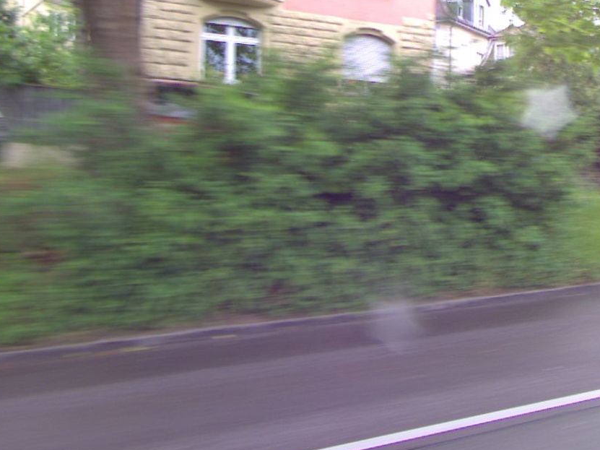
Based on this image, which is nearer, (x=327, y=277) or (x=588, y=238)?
(x=327, y=277)

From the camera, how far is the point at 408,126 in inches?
312

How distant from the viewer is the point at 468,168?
788 centimetres

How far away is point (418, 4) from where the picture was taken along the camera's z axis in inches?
911

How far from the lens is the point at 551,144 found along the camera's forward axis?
8889mm

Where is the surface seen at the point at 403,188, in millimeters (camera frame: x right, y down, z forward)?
(1194, -409, 8155)

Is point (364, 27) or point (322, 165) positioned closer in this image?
point (322, 165)

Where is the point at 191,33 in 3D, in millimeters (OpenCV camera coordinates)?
(-3085, -5319, 20880)

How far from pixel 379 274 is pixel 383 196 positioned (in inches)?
33.1

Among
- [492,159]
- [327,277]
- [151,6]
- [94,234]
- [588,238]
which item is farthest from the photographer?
[151,6]

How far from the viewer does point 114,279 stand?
6.78 meters

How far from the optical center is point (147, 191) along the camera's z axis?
6.73m

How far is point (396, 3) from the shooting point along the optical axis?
2291cm

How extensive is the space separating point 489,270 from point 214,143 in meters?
3.51

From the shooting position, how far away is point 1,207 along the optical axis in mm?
6530

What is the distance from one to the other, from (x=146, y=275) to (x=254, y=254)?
1.03m

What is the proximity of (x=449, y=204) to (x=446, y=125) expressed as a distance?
1127 mm

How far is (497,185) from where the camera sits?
849cm

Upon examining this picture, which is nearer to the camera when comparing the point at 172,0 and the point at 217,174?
the point at 217,174

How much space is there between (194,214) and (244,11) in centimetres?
1571

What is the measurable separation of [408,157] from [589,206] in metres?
4.11

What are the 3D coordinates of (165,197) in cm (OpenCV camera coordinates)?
(-124, -26, 703)

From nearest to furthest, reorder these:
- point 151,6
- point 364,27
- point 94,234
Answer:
point 94,234 < point 151,6 < point 364,27
